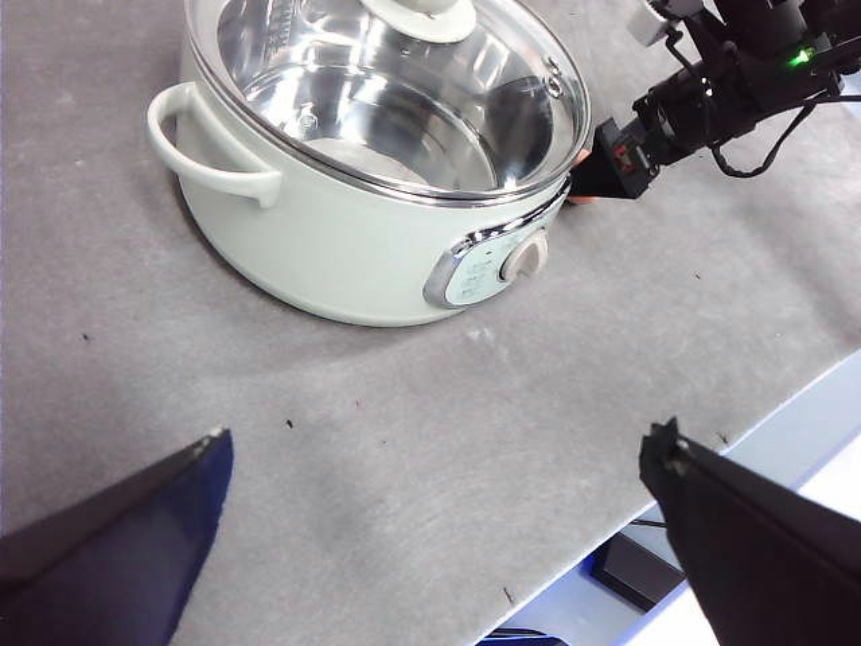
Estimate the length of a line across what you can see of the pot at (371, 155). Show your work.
Physical span ≈ 21.9 cm
Edge pixels: (164, 162), (572, 162)
Span in the image = 572 - 164 = 408 px
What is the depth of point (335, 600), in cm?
31.7
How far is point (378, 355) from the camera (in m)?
0.404
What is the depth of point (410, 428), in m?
0.383
